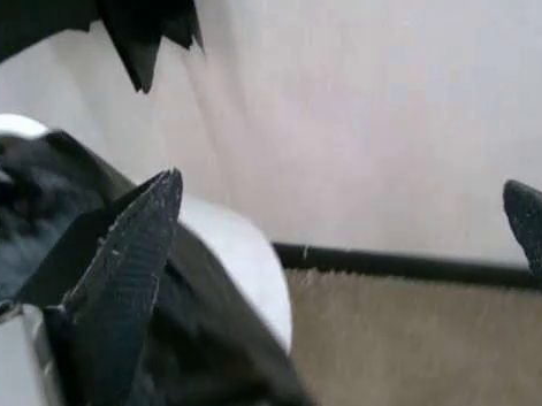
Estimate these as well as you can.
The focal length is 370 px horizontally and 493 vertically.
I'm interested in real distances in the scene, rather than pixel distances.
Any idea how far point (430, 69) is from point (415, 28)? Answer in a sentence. That's roughly 0.053 meters.
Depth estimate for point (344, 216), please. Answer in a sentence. That's 0.670 meters.
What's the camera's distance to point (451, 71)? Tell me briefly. 0.445 meters, roughly.
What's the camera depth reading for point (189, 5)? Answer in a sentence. Point (189, 5) sits about 0.403 meters away.
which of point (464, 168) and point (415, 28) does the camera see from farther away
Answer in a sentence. The farther one is point (464, 168).
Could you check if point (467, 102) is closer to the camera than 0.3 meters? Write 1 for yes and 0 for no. 0
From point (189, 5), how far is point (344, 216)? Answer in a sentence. I get 0.392 meters.
